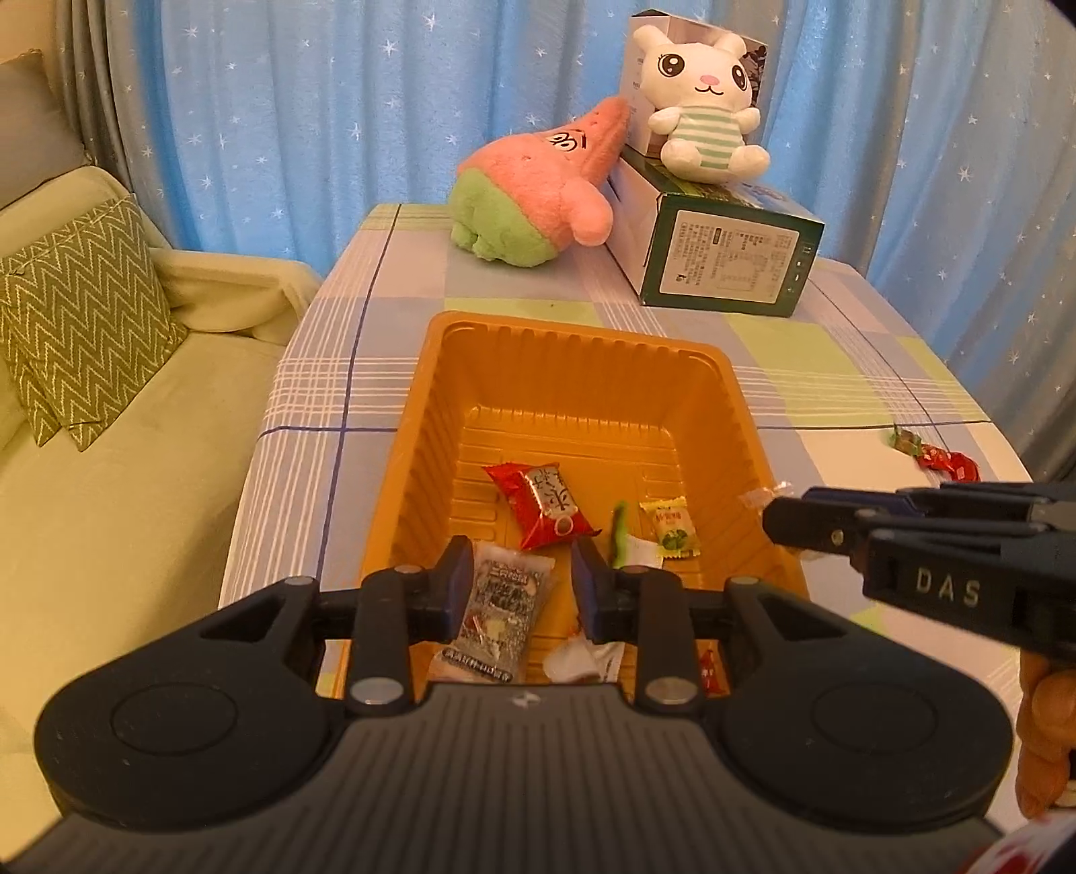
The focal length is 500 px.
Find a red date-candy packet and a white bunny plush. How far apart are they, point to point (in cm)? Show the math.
Red date-candy packet: pixel (543, 505), depth ~ 28.2 cm
White bunny plush: pixel (697, 86), depth ~ 39.4 cm
Offset across the image ~ 41.3 cm
Depth offset = 39.4 - 28.2 = 11.2 cm
Distance = sqrt(offset across the image**2 + depth offset**2) = sqrt(41.3**2 + 11.2**2) = 42.8 cm
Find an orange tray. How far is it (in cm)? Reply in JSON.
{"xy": [637, 417], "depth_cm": 37.8}
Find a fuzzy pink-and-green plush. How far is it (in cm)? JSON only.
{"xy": [524, 195], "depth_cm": 47.7}
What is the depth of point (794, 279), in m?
0.50
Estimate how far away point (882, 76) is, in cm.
49.5
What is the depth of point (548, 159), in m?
0.48
